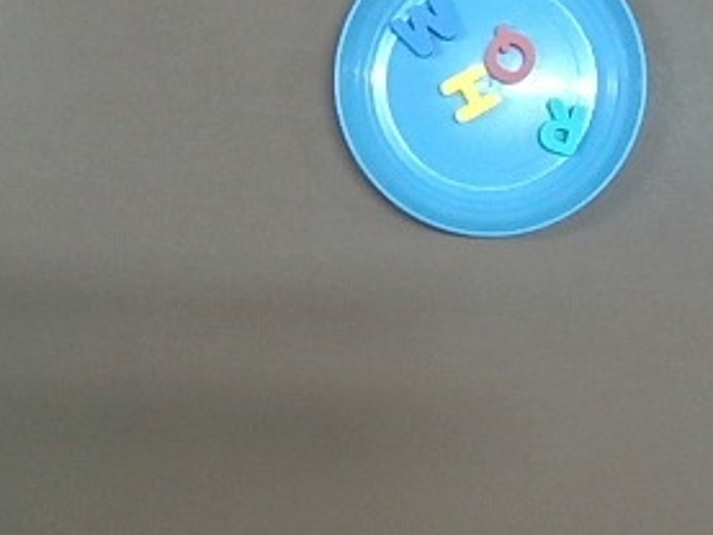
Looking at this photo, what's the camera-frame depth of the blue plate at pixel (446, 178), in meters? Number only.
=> 0.650
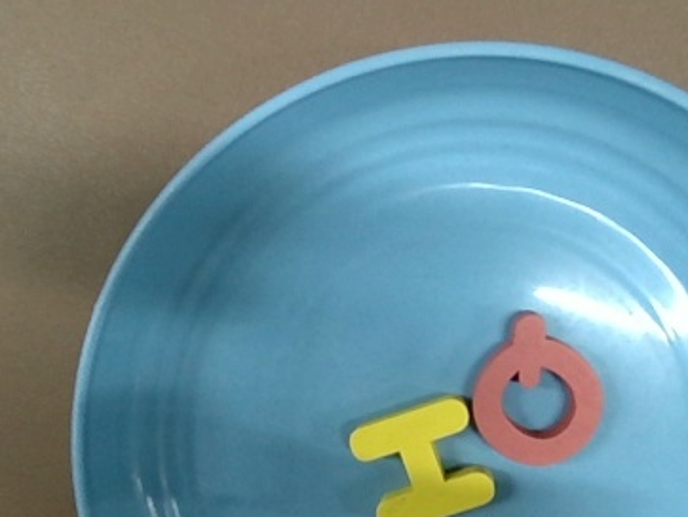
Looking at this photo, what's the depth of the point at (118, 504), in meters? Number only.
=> 0.190
